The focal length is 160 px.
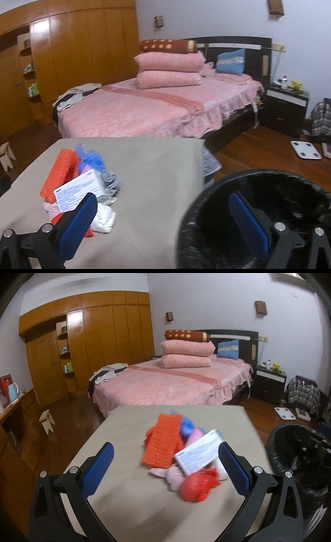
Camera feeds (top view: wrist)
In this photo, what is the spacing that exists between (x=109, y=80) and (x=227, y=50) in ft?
7.922

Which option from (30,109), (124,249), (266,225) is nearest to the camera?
(266,225)

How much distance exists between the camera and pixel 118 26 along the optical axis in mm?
2869

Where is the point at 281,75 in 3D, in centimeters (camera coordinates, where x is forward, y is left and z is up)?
(150.8, -139.6, 73.7)

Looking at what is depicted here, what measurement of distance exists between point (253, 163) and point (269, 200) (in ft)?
3.024

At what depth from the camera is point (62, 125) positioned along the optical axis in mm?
1140

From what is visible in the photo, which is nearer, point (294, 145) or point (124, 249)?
point (124, 249)

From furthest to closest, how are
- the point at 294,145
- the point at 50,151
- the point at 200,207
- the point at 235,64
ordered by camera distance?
the point at 235,64 → the point at 294,145 → the point at 50,151 → the point at 200,207

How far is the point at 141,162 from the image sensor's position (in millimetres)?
421

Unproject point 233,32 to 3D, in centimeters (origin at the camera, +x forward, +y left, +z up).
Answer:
(176.1, -92.6, 141.0)

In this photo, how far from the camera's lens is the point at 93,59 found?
2.821m

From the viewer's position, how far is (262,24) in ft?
4.634

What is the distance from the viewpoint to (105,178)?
0.289 meters

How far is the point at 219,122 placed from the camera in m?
1.122

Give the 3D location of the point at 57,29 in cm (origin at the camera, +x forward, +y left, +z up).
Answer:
(206.5, 198.7, 201.4)

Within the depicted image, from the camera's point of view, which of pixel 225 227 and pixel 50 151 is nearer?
pixel 225 227

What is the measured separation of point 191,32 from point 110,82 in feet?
6.407

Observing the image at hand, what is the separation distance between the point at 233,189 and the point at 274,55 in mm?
1992

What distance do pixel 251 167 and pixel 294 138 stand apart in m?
0.798

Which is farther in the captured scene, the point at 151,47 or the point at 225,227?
the point at 151,47

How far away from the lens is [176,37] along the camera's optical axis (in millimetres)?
2560

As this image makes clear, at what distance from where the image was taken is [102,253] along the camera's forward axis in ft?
0.654

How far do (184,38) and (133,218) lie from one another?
2855 millimetres
